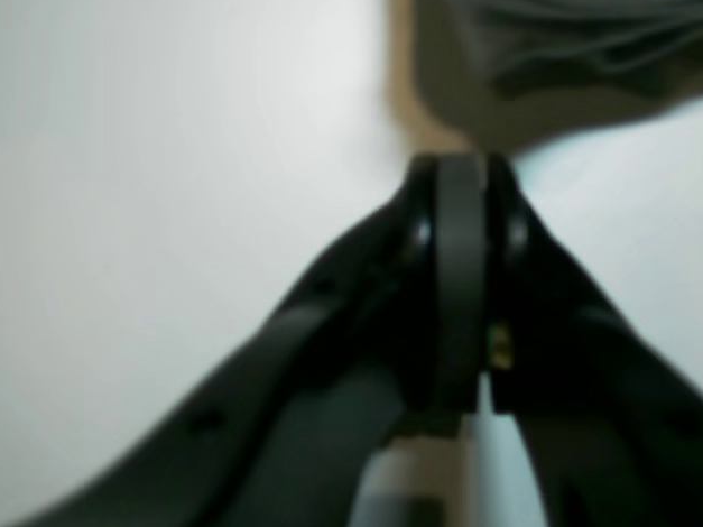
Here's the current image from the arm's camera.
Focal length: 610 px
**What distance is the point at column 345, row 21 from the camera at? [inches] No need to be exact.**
Maybe 5 in.

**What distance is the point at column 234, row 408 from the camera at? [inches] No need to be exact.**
Maybe 3 in.

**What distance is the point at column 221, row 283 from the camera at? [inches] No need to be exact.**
Maybe 5 in.

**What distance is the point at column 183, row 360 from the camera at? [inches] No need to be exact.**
Maybe 5 in.

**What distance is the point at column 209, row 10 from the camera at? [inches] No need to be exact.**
Maybe 5 in.

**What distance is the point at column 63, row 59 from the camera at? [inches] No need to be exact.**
Maybe 5 in.

